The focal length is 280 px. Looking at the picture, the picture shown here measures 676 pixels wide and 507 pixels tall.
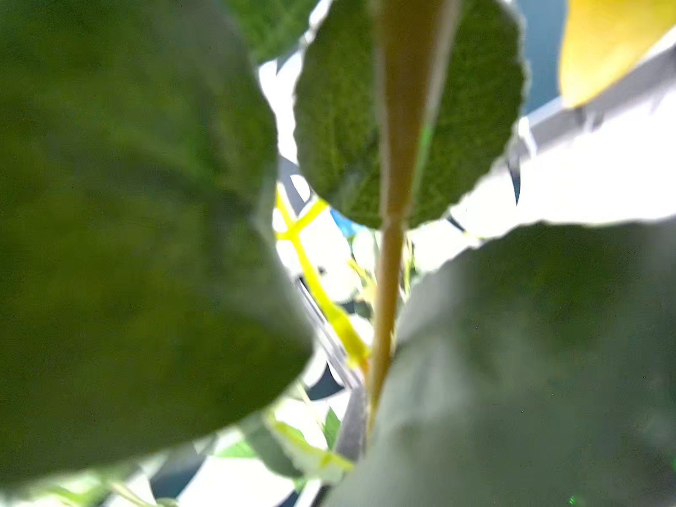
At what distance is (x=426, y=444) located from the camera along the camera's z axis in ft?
0.21

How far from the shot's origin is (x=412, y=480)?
0.06 meters

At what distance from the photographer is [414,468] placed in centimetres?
6.4

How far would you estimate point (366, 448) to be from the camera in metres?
0.07

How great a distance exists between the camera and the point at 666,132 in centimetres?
25.1

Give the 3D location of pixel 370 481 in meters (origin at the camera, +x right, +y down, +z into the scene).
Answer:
(0.008, 0.047, 0.063)

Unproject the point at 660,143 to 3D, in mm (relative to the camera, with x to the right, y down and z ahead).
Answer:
(335, -107, 258)

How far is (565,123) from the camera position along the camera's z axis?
0.28 m

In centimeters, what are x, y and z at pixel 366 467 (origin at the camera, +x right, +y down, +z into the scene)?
(0.7, 4.6, 6.7)

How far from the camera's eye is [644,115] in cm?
25.1

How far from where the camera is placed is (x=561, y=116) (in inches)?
10.81

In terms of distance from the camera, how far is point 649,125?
0.832ft
